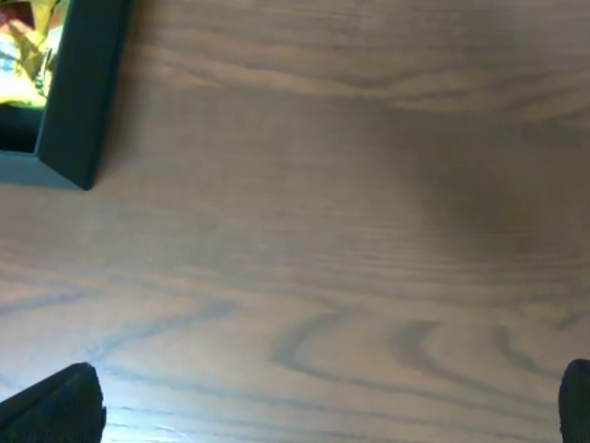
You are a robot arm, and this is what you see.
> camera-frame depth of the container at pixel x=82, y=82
34.7cm.
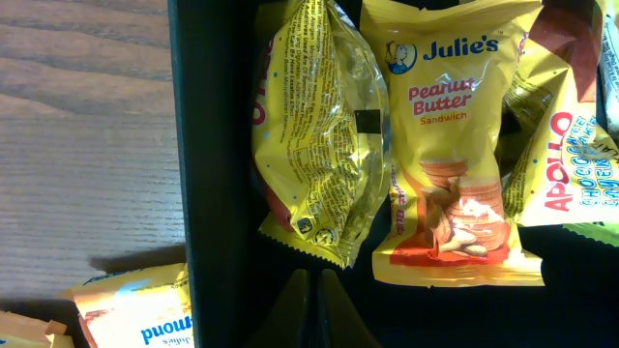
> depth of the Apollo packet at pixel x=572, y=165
11.1cm.
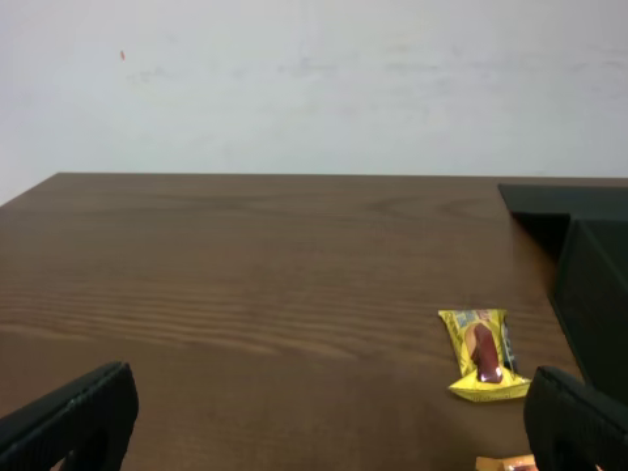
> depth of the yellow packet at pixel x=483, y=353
27.9cm.
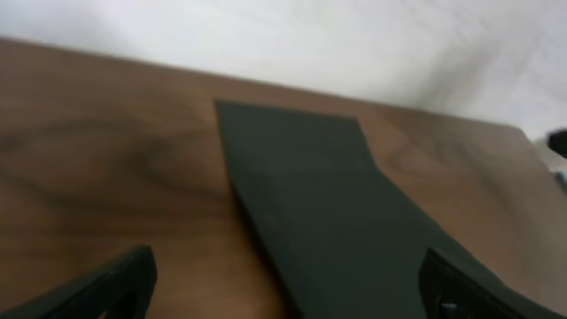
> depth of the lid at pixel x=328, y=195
29.8cm.
